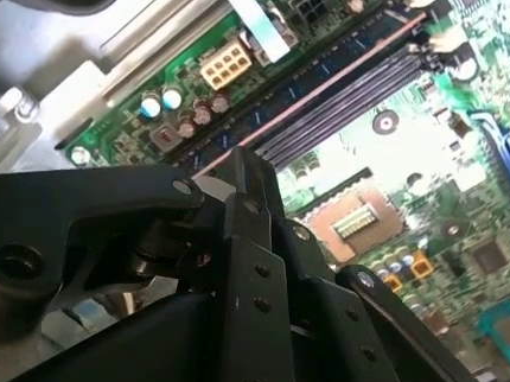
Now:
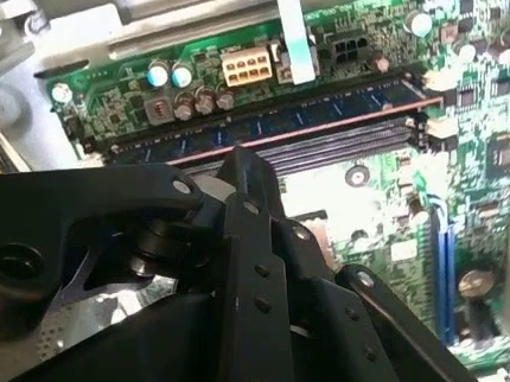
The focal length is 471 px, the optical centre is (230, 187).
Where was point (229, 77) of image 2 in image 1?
[213, 81]
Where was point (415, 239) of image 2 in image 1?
[477, 161]
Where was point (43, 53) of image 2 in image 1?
[50, 128]
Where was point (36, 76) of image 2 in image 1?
[56, 149]
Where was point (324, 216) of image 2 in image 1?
[369, 174]
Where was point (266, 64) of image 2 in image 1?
[241, 55]
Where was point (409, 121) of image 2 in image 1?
[413, 47]
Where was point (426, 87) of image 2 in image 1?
[410, 7]
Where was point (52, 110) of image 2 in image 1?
hidden
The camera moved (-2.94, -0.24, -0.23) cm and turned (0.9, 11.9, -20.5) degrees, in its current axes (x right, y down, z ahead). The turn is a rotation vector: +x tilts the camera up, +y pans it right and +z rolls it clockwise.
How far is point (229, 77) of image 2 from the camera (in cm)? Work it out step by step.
Same point in image 1: (213, 81)
Lens distortion: small
Without the rotation = (213, 81) rotated by (-0.9, -11.9, 20.5) degrees = (153, 70)
Parallax in x = 153 - 229 = -76 px
Pixels from centre = 153 - 230 = -77 px
Depth = (focal length * move right - pixels from centre * move ahead) / parallax = (471 * (-2.94) - (-77) * (-0.23)) / (-76) = (-1384.74 - 17.71) / (-76) = -1402.45 / (-76) = 18.5 cm
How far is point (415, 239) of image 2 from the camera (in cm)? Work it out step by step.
Same point in image 1: (477, 161)
Lens distortion: small
Without the rotation = (477, 161) rotated by (-0.9, -11.9, 20.5) degrees = (358, 235)
Parallax in x = 358 - 415 = -57 px
Pixels from centre = 358 - 230 = 128 px
Depth = (focal length * move right - pixels from centre * move ahead) / parallax = (471 * (-2.94) - 128 * (-0.23)) / (-57) = (-1384.74 - (-29.44)) / (-57) = -1355.3 / (-57) = 23.8 cm
